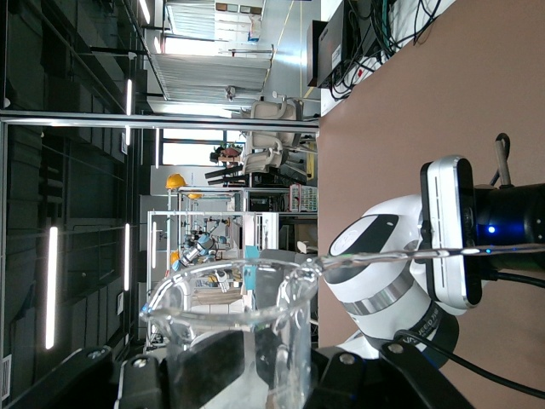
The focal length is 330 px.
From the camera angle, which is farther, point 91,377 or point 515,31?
point 515,31

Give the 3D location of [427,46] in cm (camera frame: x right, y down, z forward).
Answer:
(30.1, -31.5, 64.4)

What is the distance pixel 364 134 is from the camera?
3.013ft

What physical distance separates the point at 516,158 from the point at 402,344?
0.467 meters

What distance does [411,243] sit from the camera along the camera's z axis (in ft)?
1.009

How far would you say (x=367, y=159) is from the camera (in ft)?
2.933

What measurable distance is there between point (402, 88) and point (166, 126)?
32.68 inches

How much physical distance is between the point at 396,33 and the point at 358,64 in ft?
0.563

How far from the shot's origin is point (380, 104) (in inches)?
32.53

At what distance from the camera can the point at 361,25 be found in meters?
0.882

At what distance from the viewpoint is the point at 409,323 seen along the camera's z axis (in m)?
0.317

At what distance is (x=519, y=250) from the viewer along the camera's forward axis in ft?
0.720

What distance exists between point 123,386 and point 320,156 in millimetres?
1246

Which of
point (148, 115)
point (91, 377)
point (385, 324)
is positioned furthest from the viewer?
point (148, 115)

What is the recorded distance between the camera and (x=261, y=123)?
125.3 centimetres

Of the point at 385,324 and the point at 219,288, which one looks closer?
the point at 219,288

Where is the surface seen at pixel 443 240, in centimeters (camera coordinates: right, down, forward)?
(12.9, 2.7, 25.0)

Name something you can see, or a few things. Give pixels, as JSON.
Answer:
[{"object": "glass cup", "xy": [243, 328]}]
